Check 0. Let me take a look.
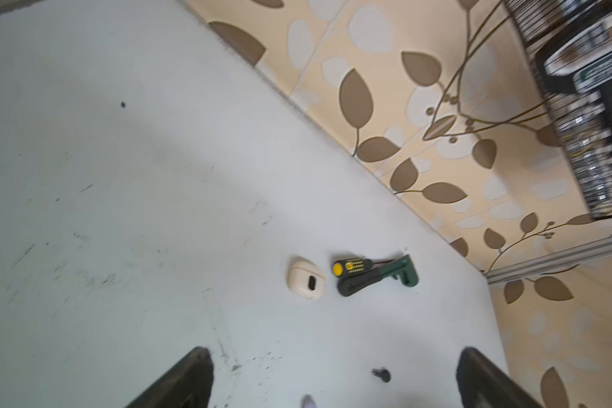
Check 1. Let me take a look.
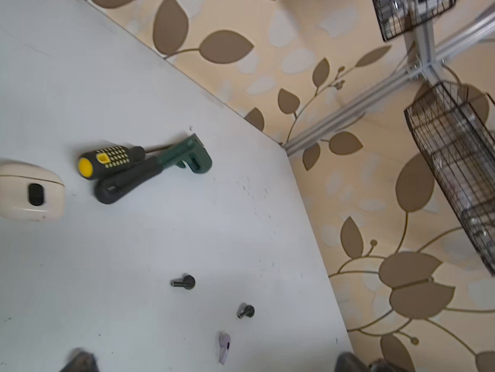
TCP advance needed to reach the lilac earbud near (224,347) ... 17.5 cm.
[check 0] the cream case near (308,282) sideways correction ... Left 3.5 cm.
